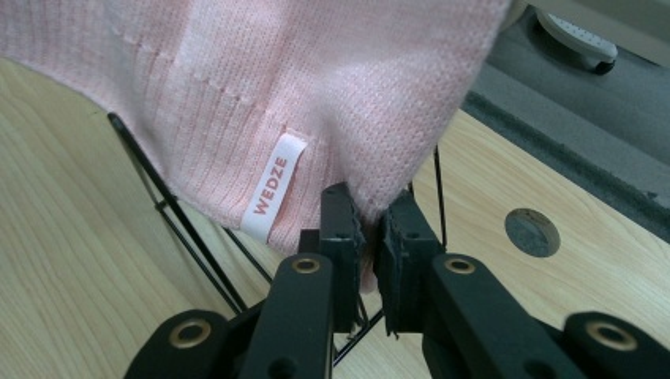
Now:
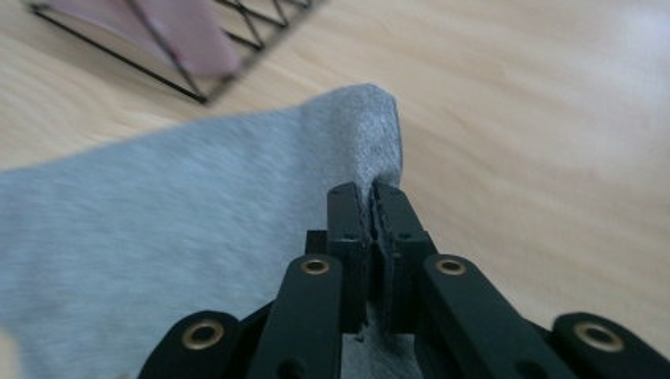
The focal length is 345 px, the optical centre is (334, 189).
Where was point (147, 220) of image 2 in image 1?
out of view
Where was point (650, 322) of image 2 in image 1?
out of view
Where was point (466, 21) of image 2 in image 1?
hidden
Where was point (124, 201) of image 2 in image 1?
out of view
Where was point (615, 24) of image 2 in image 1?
out of view
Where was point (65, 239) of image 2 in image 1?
out of view
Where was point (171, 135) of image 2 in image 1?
out of view
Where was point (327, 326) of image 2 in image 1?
on the gripper
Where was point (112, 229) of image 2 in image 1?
out of view
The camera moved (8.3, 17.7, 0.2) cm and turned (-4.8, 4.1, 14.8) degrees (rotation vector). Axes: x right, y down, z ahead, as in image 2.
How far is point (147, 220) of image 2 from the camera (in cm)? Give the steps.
Same point in image 1: out of view, so can't triangulate
Depth by eye ~ 18.4 cm
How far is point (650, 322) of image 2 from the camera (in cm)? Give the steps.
Same point in image 1: out of view, so can't triangulate
Depth by eye ~ 16.4 cm
